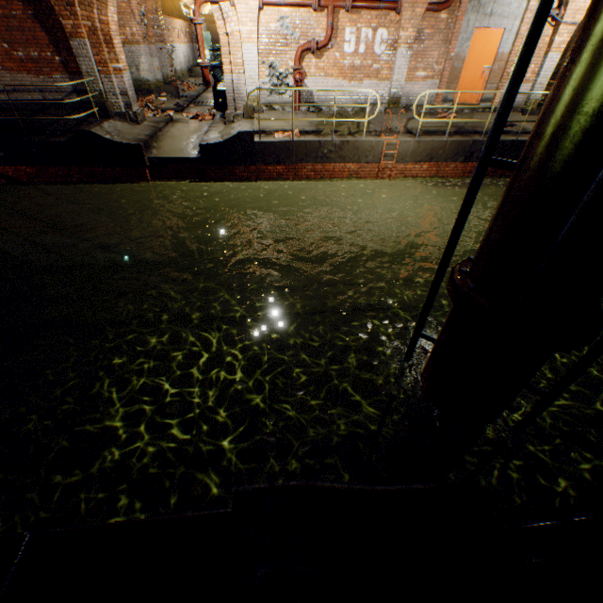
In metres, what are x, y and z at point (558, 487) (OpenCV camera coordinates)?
(5.49, 3.98, 6.44)

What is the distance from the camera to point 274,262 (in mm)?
11961

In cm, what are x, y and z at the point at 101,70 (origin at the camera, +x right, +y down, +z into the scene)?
(-628, -725, 945)

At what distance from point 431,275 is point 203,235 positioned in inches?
361

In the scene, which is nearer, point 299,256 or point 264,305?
point 264,305

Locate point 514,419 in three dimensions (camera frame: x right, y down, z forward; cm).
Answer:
(568, 315, 803)

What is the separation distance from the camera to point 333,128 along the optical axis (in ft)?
30.5

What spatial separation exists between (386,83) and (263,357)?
407 inches

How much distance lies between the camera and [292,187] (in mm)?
10328

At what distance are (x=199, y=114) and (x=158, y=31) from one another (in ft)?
22.0

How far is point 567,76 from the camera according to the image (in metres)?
1.92

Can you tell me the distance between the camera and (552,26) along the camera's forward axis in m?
10.0

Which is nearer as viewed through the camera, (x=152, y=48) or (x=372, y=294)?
(x=372, y=294)

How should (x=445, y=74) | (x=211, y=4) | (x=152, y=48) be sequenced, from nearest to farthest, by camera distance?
(x=211, y=4), (x=445, y=74), (x=152, y=48)

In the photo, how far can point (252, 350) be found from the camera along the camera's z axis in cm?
963

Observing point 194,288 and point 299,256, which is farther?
point 299,256

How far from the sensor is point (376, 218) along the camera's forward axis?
1140 centimetres

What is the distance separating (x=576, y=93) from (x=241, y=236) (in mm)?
10281

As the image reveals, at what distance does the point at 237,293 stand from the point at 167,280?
276 centimetres

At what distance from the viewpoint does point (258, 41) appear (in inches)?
374

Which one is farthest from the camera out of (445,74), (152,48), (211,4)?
(152,48)

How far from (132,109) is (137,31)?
551 centimetres

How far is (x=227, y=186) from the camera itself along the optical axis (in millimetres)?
10055
